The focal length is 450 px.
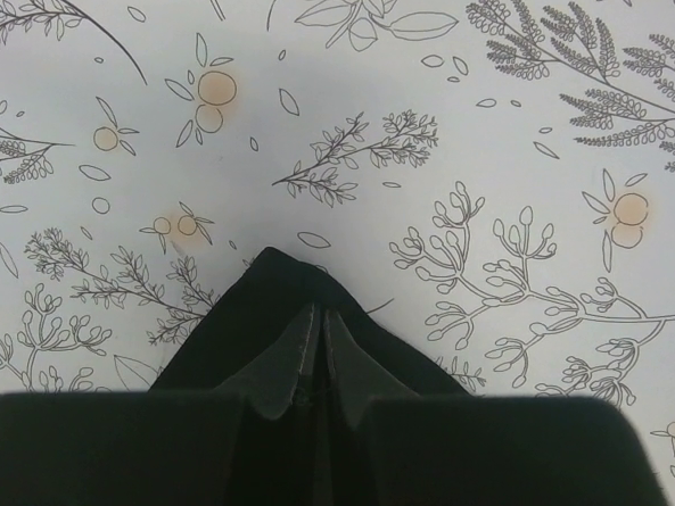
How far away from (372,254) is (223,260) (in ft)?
0.167

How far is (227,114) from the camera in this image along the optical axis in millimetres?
146

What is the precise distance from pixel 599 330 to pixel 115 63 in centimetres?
18.3

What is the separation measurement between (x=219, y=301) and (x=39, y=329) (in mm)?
70

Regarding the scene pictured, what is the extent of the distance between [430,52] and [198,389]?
5.39 inches

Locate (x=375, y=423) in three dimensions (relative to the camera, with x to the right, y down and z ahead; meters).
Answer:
(0.003, 0.013, 0.033)

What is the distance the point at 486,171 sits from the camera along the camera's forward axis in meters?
0.144

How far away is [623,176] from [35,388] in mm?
217

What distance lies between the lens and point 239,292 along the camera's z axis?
15.2cm

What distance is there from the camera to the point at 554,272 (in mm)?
147

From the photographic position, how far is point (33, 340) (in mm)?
159

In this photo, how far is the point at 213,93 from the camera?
0.477 feet

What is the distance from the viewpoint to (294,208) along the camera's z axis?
0.487 ft

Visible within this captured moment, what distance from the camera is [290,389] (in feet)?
0.260

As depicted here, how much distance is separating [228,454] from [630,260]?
0.153 metres

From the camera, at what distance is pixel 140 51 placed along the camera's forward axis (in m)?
0.145

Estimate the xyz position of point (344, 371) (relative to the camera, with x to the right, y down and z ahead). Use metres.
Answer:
(0.001, 0.024, 0.090)

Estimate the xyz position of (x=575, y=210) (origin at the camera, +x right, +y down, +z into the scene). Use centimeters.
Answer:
(7.6, -1.3, 14.4)
